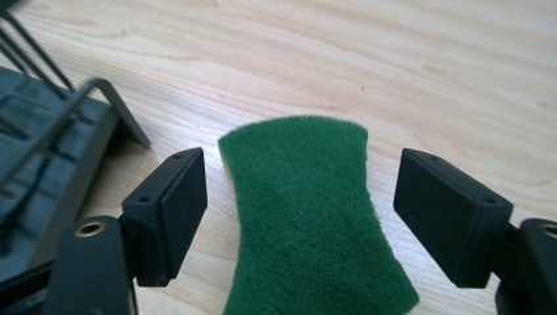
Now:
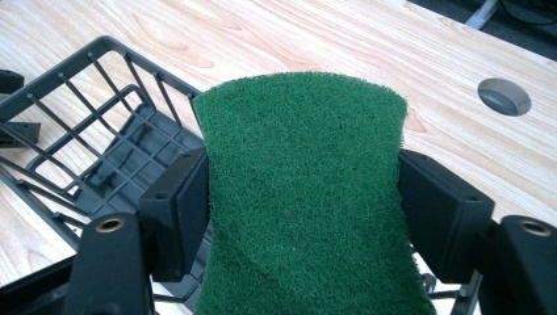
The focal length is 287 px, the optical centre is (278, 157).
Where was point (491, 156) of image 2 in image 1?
[285, 16]
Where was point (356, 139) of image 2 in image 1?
moved
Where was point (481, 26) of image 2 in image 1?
out of view
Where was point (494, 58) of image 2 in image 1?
out of view
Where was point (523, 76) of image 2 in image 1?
out of view
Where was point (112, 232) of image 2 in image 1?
on the gripper
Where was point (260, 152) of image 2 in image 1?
moved
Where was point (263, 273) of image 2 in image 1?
moved
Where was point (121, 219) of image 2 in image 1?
on the gripper
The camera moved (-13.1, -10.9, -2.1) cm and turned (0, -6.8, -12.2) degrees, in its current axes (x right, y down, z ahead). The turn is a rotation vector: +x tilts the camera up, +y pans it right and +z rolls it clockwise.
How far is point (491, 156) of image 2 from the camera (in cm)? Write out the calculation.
Same point in image 1: (285, 16)
Lens distortion: small
With the camera's turn undone = (285, 16) rotated by (0, 6.8, 12.2) degrees = (349, 22)
Parallax in x = 349 − 491 = -142 px
Pixels from centre = 349 − 278 = 71 px
Depth = (focal length × move right − pixels from centre × move ahead) ÷ parallax = (287 × (-13.1) − 71 × (-2.1)) ÷ (-142) = (-3759.7 − (-149.1)) ÷ (-142) = -3610.6 ÷ (-142) = 25.4 cm
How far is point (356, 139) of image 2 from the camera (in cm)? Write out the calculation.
Same point in image 1: it moved, so can't triangulate
Depth ≈ 8.4 cm
